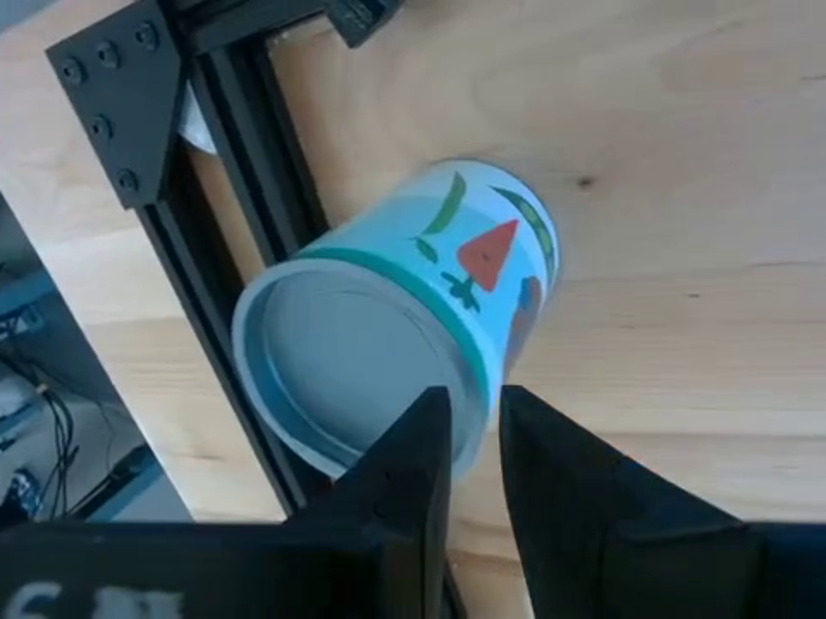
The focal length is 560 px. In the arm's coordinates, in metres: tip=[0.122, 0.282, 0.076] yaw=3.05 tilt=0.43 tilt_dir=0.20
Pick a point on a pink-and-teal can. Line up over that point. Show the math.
Pink-and-teal can: at (396, 312)
Where the gripper would land: (502, 357)
Offset right in the picture ≈ -0.021 m
Offset up in the picture ≈ 0.012 m
Picture right, in the arm's axes = (cos(yaw), sin(yaw)) = (cos(3.05), sin(3.05)) = (-0.996, 0.091)
Picture up, in the arm's axes = (-sin(yaw), cos(yaw)) = (-0.091, -0.996)
Move = offset right × picture right + offset up × picture up = -0.021 × (-0.996, 0.091) + 0.012 × (-0.091, -0.996) = (0.020, -0.014) m
Goal = tip + move = (0.122, 0.282) + (0.020, -0.014) = (0.142, 0.268) m
Distance to move = √(0.020² + (-0.014)²) = 0.024 m
Already lined up (within 0.02 m)? 0.024 ≥ 0.02, so no
